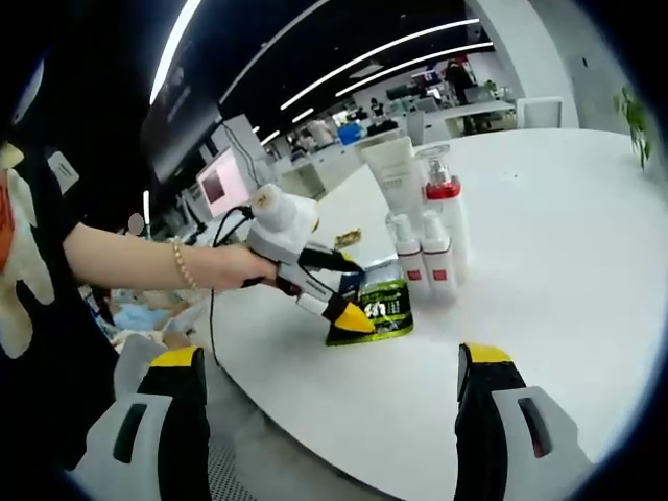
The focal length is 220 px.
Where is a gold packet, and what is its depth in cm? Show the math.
Location: (348, 237)
Opposite edges: (334, 244), (361, 233)
Size in pixels = √((361 - 334)² + (244 - 233)²) = 29 px
True size ≈ 6.7 cm
Depth = focal length · true size / size in pixels = 220 · 6.7 / 29 = 50.8 cm
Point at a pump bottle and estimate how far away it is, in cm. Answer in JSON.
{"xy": [444, 204], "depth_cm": 20.2}
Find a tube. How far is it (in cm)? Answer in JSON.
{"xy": [392, 172], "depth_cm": 22.5}
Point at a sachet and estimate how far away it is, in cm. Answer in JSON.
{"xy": [384, 308], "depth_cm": 27.9}
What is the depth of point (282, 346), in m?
0.31
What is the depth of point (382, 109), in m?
4.70
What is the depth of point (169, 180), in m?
0.77
